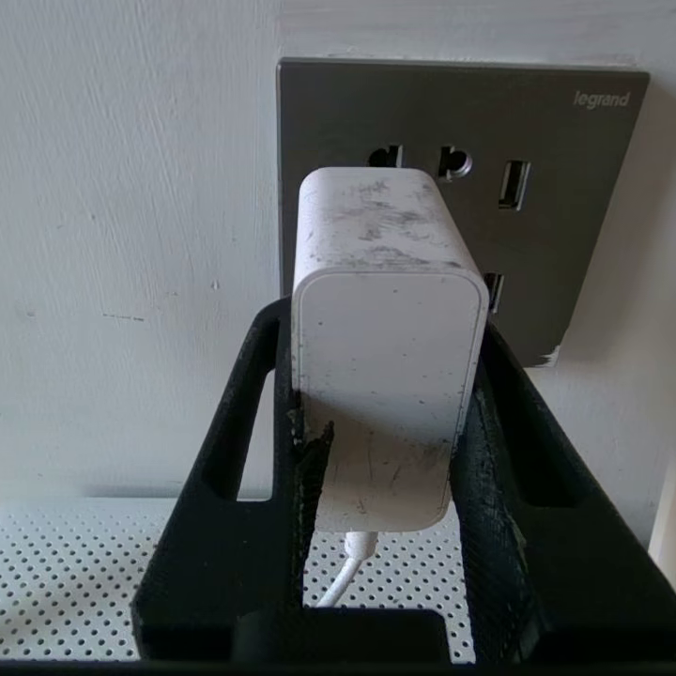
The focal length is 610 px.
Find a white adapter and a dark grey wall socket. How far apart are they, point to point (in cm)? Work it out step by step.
White adapter: at (391, 297), depth ≈ 9.1 cm
Dark grey wall socket: at (516, 130), depth ≈ 14.7 cm
Offset across the image ≈ 5.8 cm
Depth offset = 14.7 − 9.1 = 5.6 cm
Distance = √(offset across the image² + depth offset²) = √(5.8² + 5.6²) = 8.1 cm
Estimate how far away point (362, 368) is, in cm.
9.8
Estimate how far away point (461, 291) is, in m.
0.09
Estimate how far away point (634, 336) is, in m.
0.20
